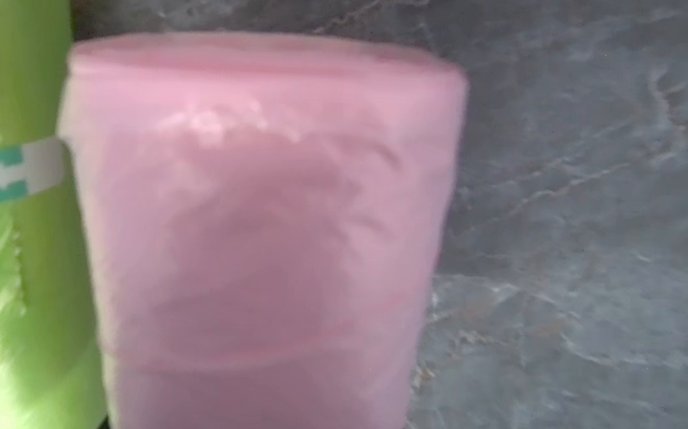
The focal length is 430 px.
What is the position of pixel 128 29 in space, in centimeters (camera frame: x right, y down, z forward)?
(-5.2, -4.2, 9.3)

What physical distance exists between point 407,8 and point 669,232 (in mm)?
90

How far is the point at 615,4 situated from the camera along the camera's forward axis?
0.367ft

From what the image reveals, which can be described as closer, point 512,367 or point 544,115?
point 544,115

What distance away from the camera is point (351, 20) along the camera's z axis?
103 millimetres

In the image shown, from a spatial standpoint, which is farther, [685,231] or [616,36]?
[685,231]

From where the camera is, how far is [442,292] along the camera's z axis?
135 millimetres

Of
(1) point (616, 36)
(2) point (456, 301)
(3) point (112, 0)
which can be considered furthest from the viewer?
(2) point (456, 301)

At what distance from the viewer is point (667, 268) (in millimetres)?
142

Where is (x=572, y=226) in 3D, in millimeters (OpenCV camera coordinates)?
(58, 2, 133)

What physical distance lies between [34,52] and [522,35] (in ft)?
0.352

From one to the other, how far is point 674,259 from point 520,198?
0.148ft

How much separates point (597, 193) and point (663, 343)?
50 millimetres

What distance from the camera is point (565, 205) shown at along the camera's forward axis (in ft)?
0.427

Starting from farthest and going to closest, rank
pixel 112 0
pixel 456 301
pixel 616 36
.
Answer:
pixel 456 301 → pixel 616 36 → pixel 112 0

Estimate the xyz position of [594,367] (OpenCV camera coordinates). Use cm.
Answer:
(7.0, 4.0, 15.2)

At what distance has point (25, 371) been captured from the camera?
8.2cm

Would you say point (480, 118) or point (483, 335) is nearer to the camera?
point (480, 118)

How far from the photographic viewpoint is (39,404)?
87 millimetres

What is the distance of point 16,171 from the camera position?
0.070m

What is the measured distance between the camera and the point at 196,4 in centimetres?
9.4

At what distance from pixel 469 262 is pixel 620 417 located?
7.1 centimetres
